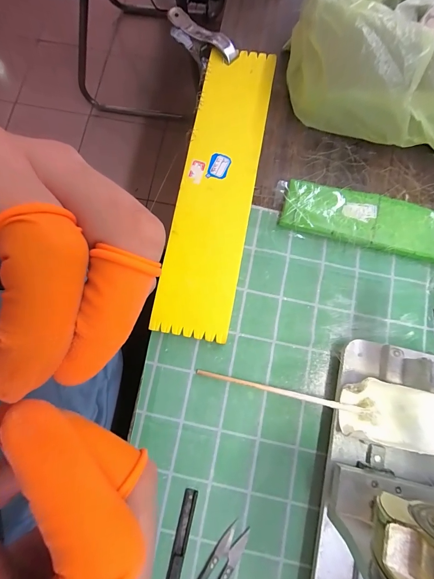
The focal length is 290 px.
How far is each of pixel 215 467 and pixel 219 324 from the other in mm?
138

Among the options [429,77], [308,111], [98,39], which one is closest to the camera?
[429,77]

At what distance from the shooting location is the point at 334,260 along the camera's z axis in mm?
320

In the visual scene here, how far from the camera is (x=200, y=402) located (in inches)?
11.45

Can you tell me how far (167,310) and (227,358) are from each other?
0.079 metres

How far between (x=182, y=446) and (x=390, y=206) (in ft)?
1.091

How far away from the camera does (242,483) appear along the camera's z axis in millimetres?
281

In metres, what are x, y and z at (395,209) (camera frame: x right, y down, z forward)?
(0.192, -0.088, 0.323)

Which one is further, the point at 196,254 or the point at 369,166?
the point at 369,166

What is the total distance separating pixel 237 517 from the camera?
278 mm

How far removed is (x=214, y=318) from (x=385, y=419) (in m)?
0.179

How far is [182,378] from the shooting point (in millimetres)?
293

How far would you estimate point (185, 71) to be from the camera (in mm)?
1198

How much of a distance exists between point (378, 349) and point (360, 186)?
177 mm

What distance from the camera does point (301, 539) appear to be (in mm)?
278

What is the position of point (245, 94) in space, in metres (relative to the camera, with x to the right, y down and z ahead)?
(0.032, -0.227, 0.329)

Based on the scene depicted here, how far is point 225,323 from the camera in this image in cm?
29.0

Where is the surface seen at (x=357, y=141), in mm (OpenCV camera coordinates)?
(163, -174, 342)

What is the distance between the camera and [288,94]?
0.352m

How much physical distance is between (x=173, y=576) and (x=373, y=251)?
366 millimetres

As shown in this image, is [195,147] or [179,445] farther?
[195,147]

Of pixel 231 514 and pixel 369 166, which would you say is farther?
pixel 369 166

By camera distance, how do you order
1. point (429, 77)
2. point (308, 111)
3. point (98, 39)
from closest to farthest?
point (429, 77), point (308, 111), point (98, 39)
